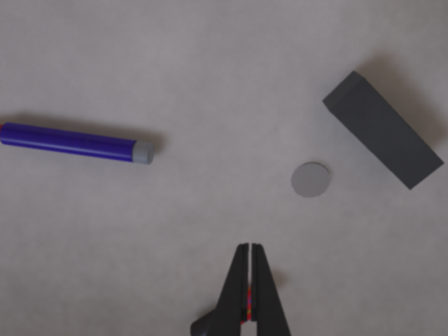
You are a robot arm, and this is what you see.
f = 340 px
nearest pick (the surface at (413, 220), the block near (382, 129))	The block near (382, 129).
the coin near (310, 180) → the marker near (70, 142) length	136 millimeters.
the marker near (70, 142) range from camera	192 millimeters.
foreground pick, the surface at (2, 307) vs the coin near (310, 180)	The coin near (310, 180).
